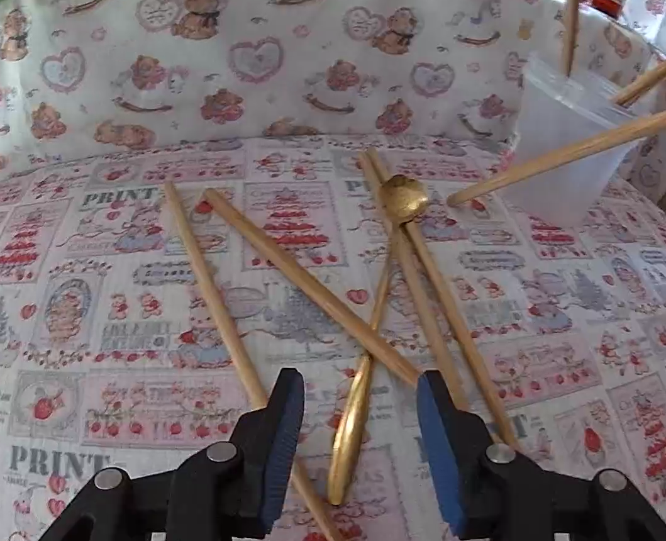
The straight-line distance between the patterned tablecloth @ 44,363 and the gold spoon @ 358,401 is 15 cm.
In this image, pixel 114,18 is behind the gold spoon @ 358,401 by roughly 2 cm.
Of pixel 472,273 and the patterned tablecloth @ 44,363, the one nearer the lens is the patterned tablecloth @ 44,363.
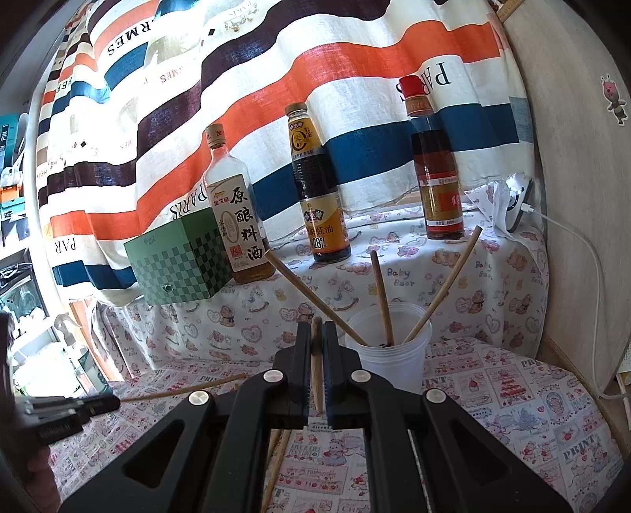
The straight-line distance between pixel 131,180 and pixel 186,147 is 18 cm.
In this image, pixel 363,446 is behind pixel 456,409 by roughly 15 cm.
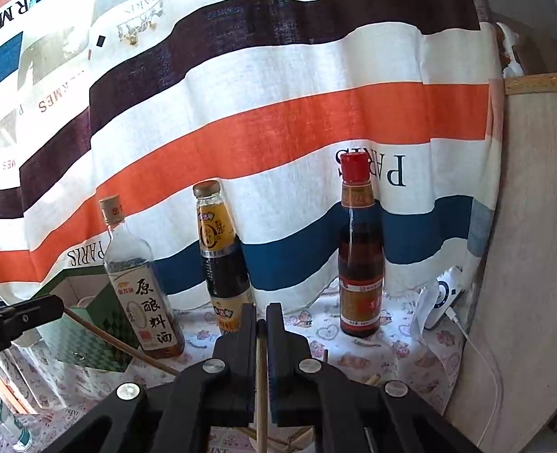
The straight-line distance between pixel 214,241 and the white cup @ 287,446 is 28 cm.
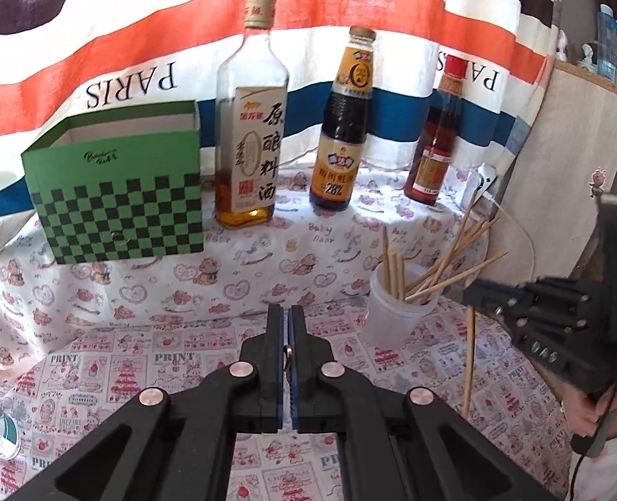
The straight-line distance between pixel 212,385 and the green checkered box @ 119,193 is 21 cm.
